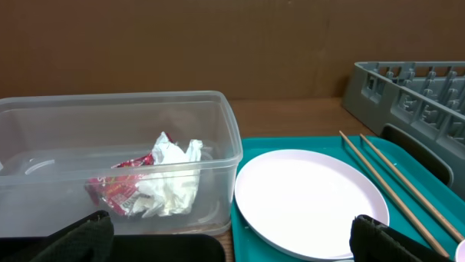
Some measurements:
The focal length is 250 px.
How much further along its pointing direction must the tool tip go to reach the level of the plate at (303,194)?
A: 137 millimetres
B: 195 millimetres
B: 195 millimetres
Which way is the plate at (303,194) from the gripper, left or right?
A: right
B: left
A: right
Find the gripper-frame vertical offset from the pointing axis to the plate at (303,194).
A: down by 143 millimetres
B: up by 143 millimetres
A: down by 143 millimetres
